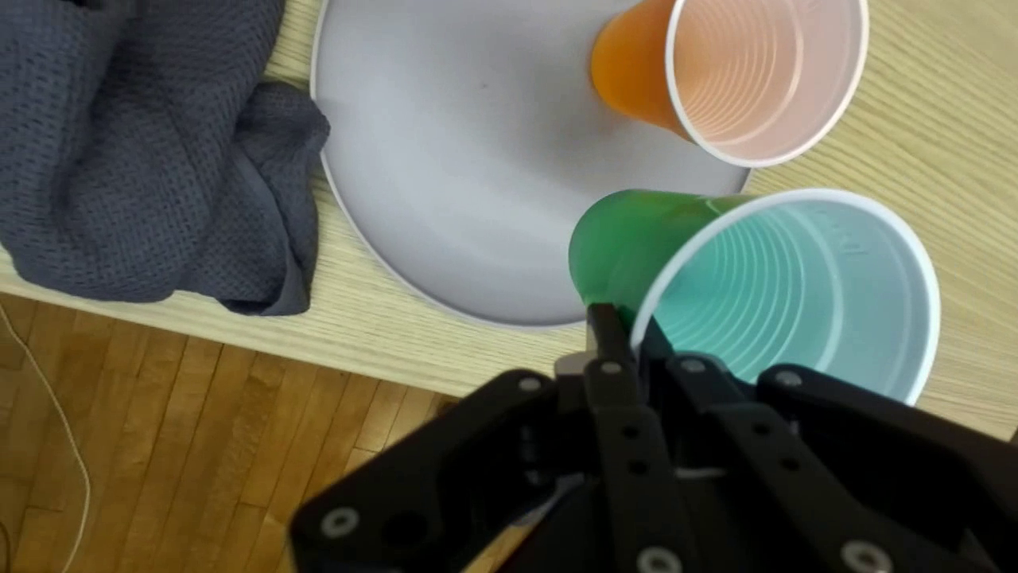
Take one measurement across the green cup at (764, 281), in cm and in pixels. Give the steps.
Physical size ≈ 12.7 cm
Opposite edges: (569, 254), (940, 306)
Size in pixels = sqrt((940 - 569)^2 + (306 - 254)^2) = 375 px
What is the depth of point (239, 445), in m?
1.360
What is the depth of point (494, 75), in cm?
32.1
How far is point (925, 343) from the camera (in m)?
0.160
